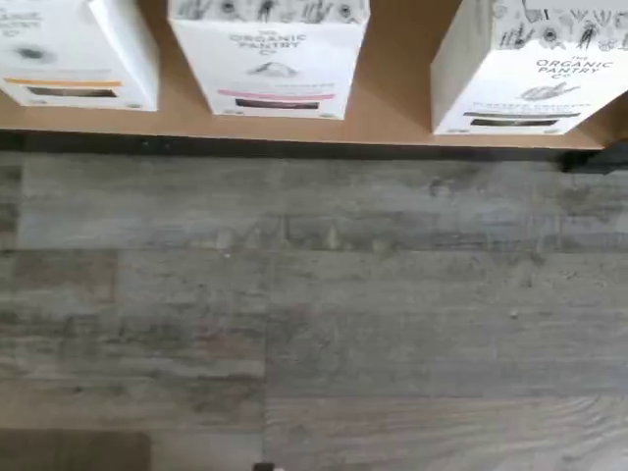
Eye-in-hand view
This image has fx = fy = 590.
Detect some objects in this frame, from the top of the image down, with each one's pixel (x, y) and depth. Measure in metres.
- white cardboard box: [67, 53], 0.424 m
- white cardboard box: [260, 58], 0.408 m
- white cardboard box: [500, 67], 0.390 m

